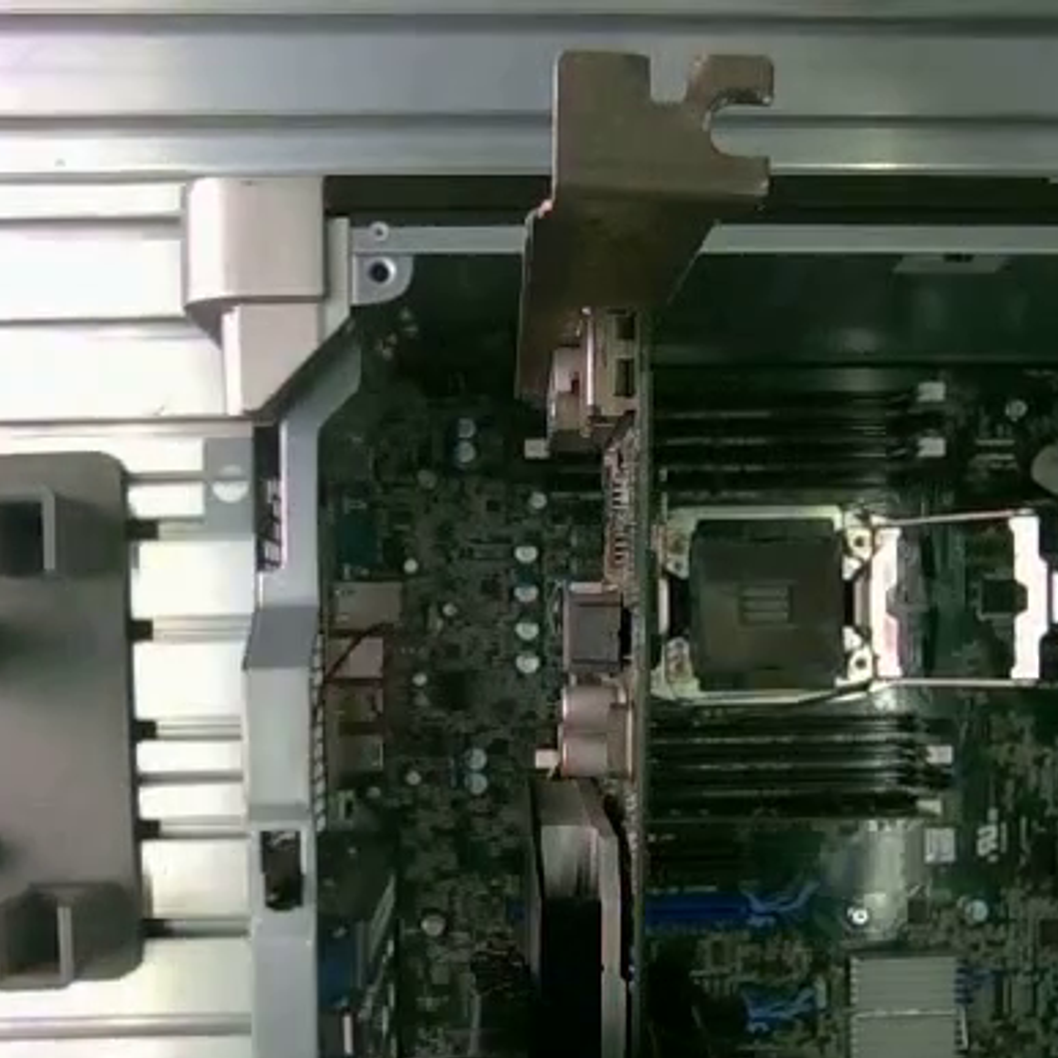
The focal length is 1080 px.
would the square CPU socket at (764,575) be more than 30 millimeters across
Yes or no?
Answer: Yes
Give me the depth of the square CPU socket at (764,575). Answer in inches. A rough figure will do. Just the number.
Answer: 16
